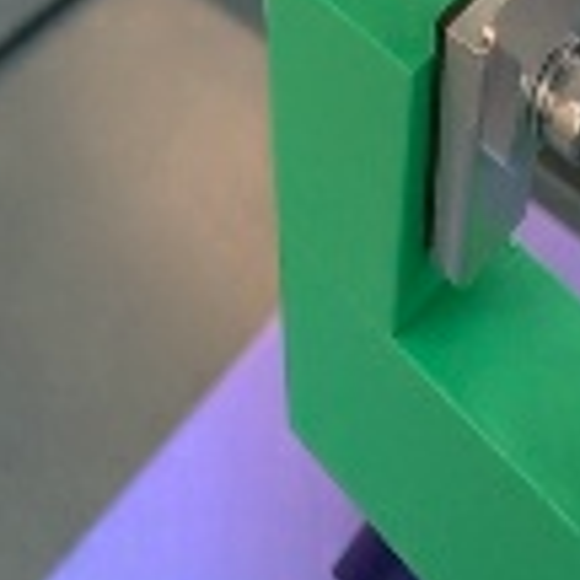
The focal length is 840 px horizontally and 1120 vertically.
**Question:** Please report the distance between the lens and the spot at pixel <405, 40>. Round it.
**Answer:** around 12 cm

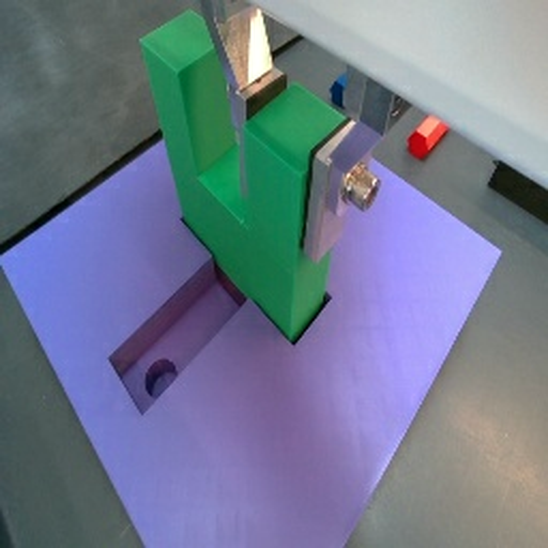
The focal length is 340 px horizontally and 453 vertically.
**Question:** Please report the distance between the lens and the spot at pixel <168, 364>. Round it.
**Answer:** around 21 cm

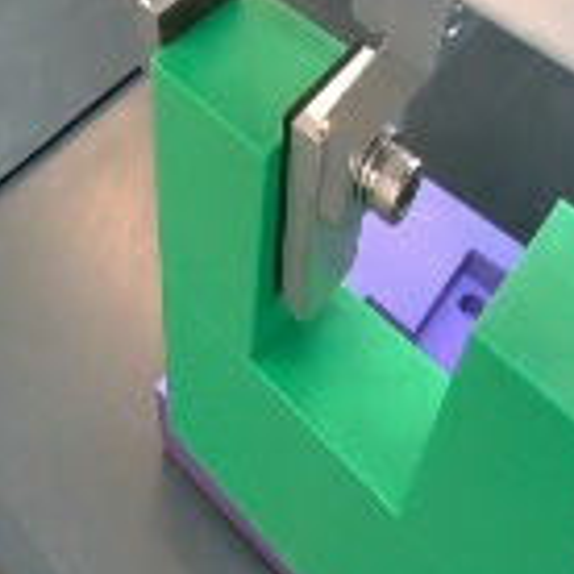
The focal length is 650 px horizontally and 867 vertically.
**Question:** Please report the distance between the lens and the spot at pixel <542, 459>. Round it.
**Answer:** around 10 cm

